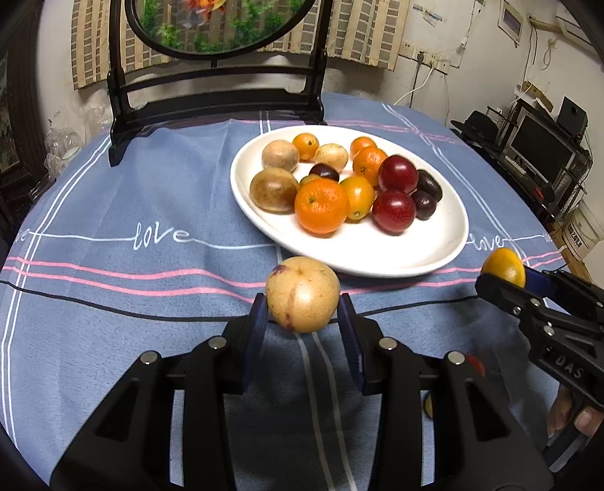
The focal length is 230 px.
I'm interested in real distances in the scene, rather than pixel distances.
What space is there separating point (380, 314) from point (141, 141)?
424 mm

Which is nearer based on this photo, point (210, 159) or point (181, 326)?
point (181, 326)

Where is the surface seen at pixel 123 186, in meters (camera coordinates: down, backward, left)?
(-0.071, -0.219, 0.220)

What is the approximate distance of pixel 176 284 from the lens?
152 mm

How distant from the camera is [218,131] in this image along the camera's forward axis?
0.319m

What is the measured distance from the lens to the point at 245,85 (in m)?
0.817

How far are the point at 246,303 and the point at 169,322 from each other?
58 millimetres

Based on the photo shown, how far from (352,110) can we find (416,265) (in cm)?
39.6

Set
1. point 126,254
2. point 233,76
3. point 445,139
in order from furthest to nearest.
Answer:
point 233,76 > point 445,139 > point 126,254

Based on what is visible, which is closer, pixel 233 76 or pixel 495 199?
pixel 495 199

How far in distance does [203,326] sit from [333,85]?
42.60 inches

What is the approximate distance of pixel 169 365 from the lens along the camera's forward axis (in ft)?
0.230

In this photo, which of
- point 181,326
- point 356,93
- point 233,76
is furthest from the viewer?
point 356,93

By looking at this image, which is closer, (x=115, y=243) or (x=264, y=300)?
(x=264, y=300)

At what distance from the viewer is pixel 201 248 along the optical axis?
17.5 centimetres

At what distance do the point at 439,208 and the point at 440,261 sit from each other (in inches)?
4.70

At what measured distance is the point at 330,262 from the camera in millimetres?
146

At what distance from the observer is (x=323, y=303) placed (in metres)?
0.110

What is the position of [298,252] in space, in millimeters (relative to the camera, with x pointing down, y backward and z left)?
(5, -150, 2)

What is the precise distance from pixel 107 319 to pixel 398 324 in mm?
222

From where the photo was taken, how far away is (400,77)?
84.2cm

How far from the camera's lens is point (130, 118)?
274mm

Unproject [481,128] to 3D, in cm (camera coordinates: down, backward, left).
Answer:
(-59.0, -82.2, -92.6)
